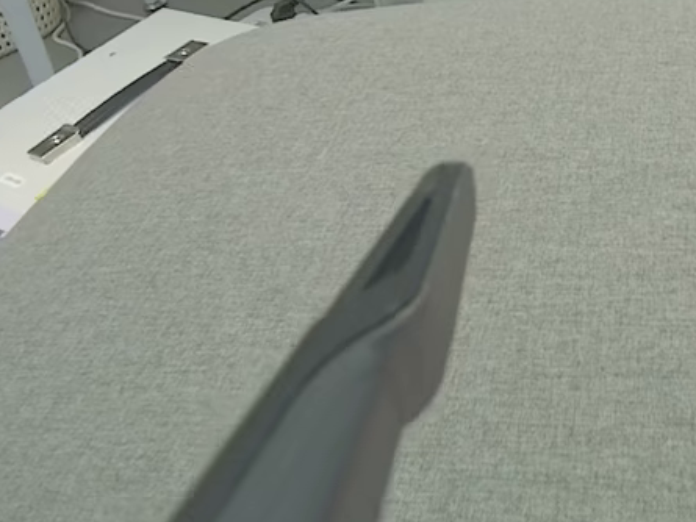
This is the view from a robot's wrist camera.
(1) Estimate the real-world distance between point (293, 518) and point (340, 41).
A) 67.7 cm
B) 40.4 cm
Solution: B)
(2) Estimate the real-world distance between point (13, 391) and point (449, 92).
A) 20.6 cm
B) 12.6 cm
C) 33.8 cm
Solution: A)
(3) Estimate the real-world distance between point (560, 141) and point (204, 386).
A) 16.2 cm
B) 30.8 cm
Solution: A)
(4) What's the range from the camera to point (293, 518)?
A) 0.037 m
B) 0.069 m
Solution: B)
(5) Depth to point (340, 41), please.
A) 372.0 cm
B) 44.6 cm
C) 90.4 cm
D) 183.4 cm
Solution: B)
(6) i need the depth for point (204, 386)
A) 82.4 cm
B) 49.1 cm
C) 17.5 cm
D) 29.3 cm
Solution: D)
